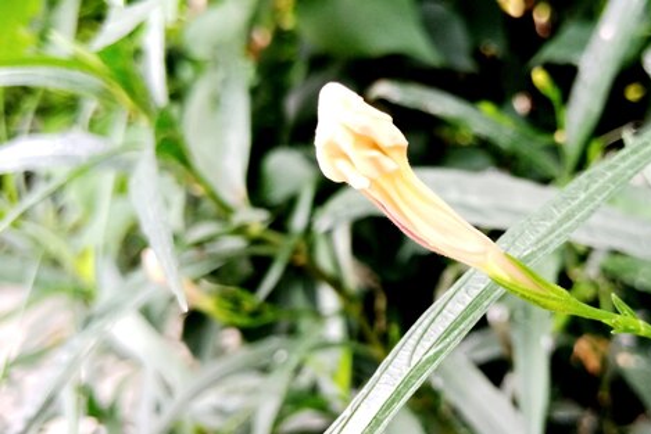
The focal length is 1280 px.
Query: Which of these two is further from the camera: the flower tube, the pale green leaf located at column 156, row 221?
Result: It would be the pale green leaf.
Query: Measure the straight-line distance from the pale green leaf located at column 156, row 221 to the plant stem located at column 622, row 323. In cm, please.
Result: It's about 8.0 centimetres.
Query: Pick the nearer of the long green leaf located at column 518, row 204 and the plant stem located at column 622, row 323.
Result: The plant stem is the nearer one.
